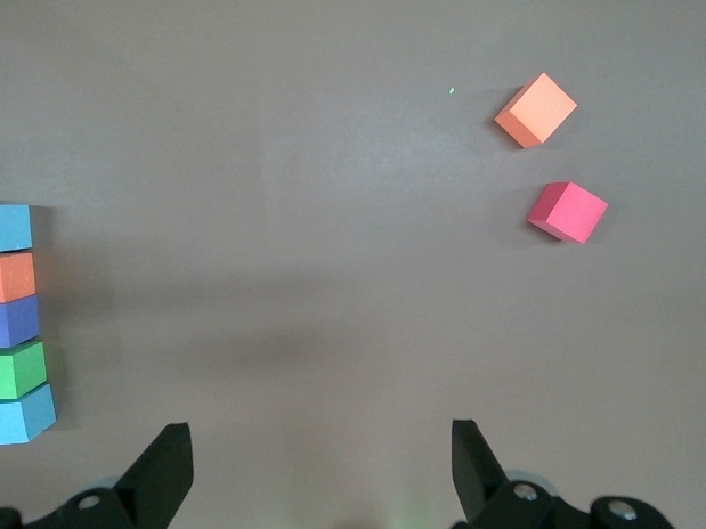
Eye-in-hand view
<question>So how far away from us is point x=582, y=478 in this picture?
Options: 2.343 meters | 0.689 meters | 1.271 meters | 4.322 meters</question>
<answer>0.689 meters</answer>
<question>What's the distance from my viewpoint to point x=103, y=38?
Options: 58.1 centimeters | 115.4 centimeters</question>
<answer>58.1 centimeters</answer>
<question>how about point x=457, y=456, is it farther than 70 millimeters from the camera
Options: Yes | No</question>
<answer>Yes</answer>
